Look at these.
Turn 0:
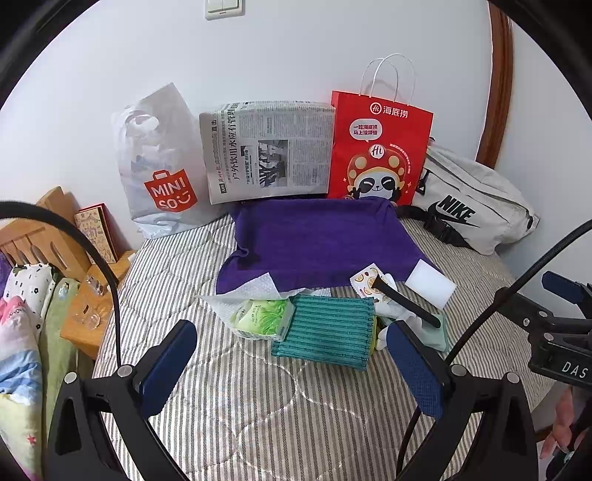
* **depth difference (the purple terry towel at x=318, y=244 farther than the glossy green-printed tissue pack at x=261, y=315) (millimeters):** 160
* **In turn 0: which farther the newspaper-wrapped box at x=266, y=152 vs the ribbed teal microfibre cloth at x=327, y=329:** newspaper-wrapped box
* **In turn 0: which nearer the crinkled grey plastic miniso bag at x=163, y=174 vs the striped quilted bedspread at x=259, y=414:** striped quilted bedspread
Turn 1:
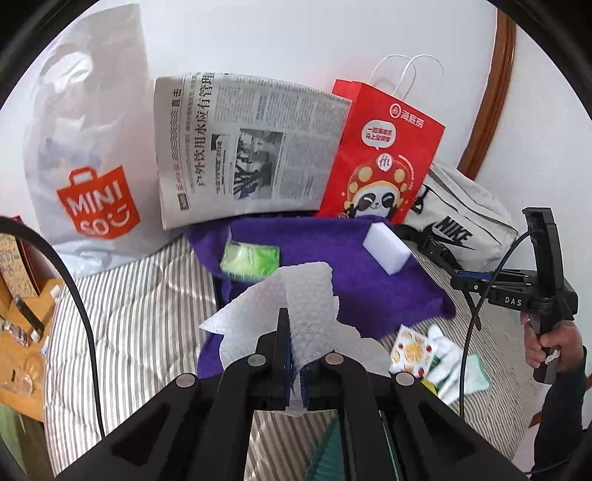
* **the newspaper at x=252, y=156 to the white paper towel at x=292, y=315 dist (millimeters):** 256
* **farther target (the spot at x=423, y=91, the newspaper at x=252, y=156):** spot at x=423, y=91
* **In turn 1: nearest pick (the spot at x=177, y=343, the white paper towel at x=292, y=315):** white paper towel at x=292, y=315
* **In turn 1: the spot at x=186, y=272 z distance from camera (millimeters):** 284
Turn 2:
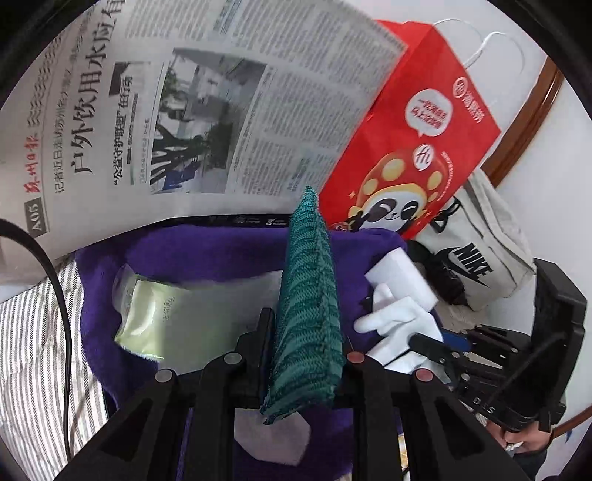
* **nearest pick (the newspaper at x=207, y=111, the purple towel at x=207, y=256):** newspaper
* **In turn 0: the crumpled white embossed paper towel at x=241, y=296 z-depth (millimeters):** 289
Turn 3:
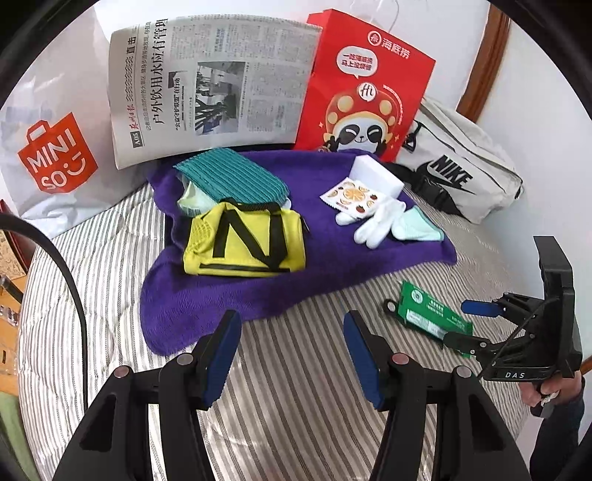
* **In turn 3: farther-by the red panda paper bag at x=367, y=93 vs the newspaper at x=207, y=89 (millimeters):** 66
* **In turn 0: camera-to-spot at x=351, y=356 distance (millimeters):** 237
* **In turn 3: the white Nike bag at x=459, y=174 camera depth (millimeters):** 347
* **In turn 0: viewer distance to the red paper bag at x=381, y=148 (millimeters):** 429
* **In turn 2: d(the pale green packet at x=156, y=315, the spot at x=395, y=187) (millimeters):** 259
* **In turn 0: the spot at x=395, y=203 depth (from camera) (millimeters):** 522
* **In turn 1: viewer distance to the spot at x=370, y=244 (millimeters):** 387
